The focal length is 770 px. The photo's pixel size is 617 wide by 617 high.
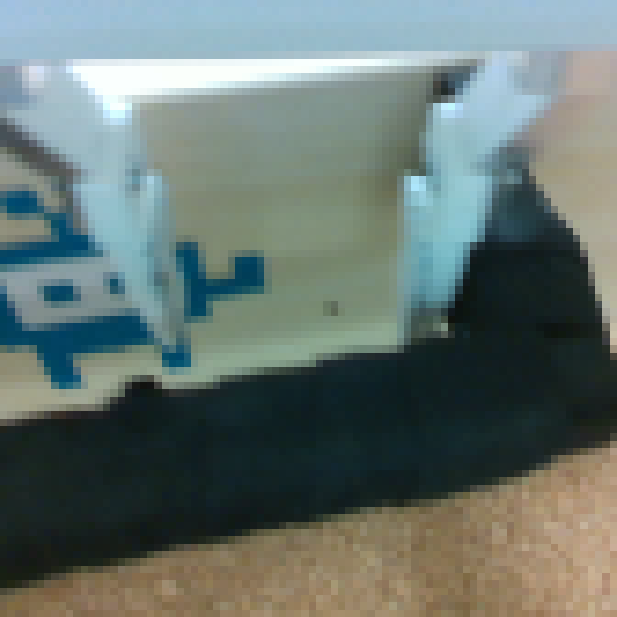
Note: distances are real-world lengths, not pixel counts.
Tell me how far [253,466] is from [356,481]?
19 mm

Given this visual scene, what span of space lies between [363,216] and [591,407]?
8.0cm

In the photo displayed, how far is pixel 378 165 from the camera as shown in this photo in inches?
7.30

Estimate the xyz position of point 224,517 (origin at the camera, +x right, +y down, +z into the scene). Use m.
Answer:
(-0.017, 0.039, 0.144)

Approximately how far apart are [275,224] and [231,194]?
0.016m

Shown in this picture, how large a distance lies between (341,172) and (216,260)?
42 mm

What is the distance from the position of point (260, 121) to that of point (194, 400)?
0.207 ft

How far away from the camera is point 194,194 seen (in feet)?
0.599

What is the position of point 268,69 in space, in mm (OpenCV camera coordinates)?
(-10, -50, 160)

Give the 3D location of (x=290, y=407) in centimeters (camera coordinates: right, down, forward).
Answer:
(-0.5, 1.8, 14.5)

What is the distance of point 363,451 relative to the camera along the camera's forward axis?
142 millimetres

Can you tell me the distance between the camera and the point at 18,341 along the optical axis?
0.216 metres

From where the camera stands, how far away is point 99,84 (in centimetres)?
15.9

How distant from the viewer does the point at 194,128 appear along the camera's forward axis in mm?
167

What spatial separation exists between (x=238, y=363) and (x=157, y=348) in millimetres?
27

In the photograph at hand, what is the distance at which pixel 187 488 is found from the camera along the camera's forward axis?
0.464 feet

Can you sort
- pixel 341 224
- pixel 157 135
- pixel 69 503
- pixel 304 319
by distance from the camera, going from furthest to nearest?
pixel 304 319
pixel 341 224
pixel 157 135
pixel 69 503

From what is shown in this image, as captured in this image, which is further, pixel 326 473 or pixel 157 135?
pixel 157 135

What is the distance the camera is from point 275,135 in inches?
6.79

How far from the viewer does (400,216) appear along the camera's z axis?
20.1cm

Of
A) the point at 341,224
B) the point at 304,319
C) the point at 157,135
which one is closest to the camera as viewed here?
the point at 157,135

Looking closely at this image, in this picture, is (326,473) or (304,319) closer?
(326,473)

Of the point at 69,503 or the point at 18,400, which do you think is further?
the point at 18,400
